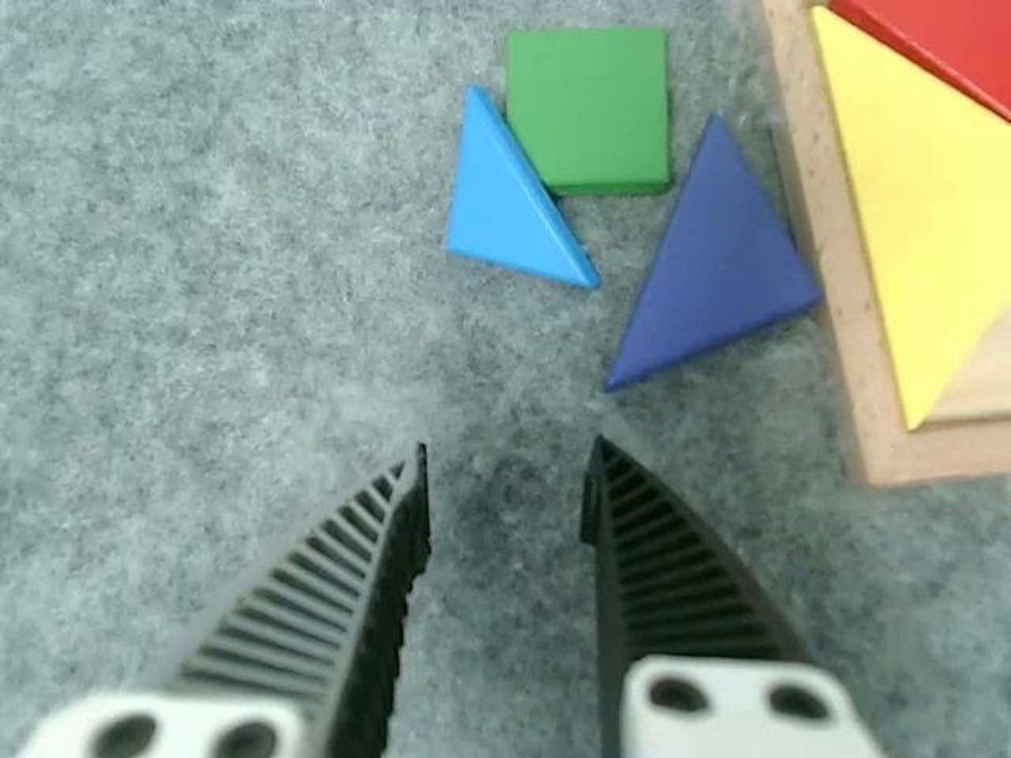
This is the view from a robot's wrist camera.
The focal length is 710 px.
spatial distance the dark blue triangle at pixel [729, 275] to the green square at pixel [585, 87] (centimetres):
5
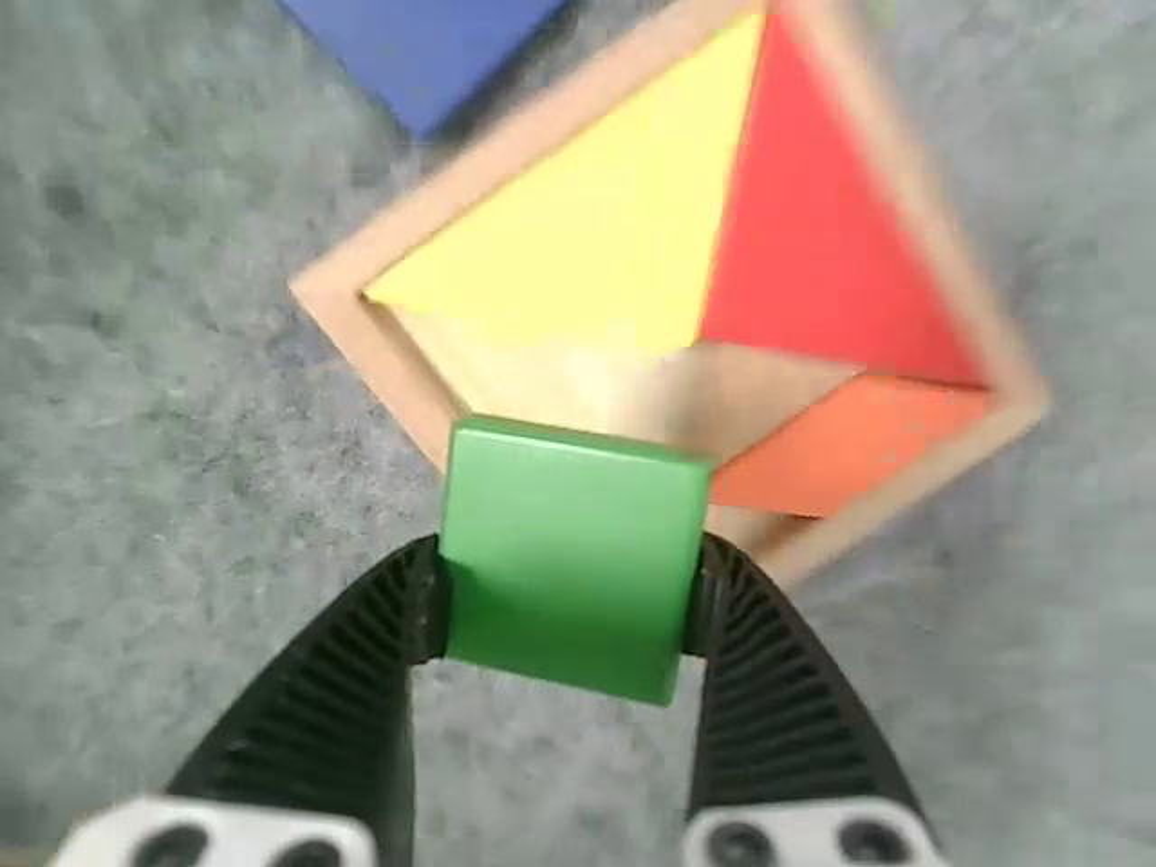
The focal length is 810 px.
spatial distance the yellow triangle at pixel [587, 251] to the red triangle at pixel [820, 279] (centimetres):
5
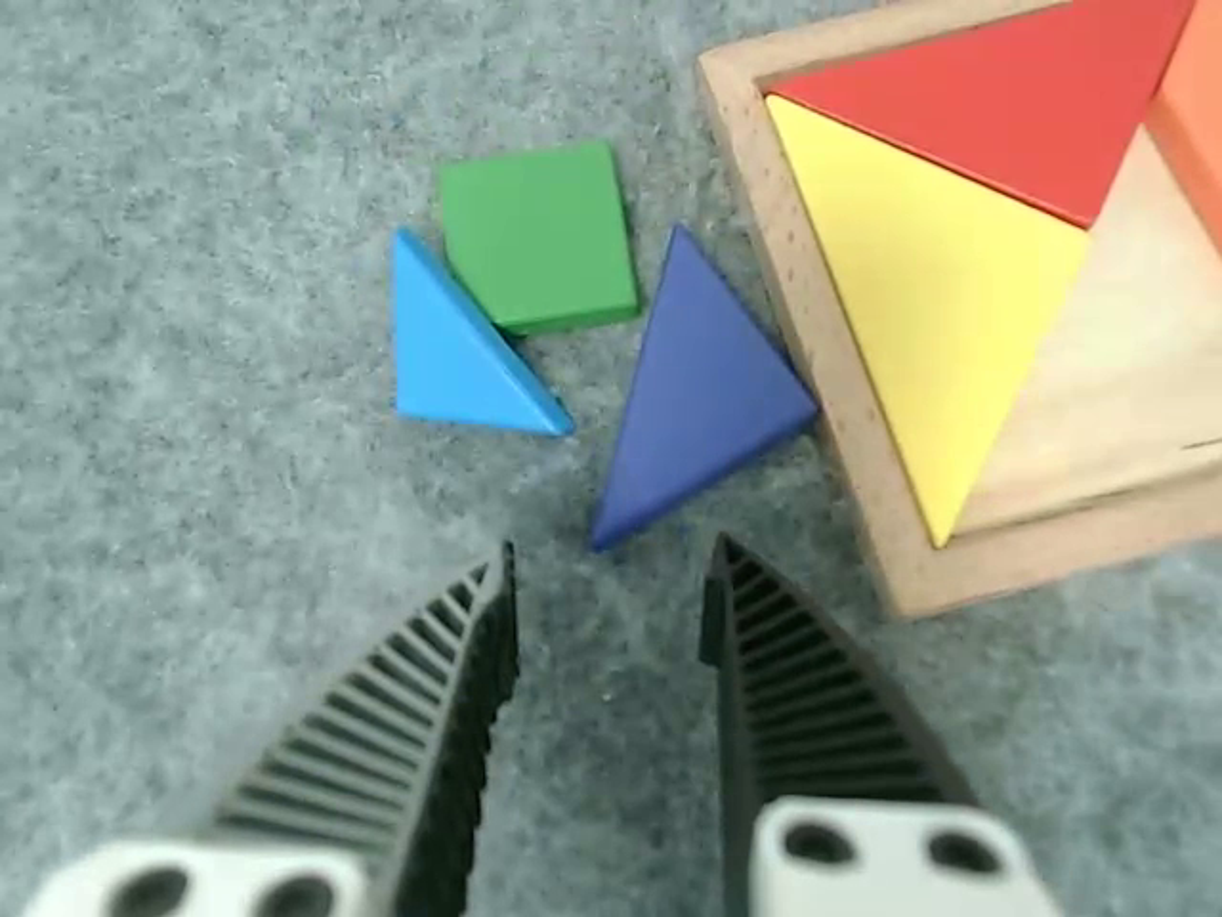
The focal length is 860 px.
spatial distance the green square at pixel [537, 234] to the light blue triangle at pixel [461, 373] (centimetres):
3
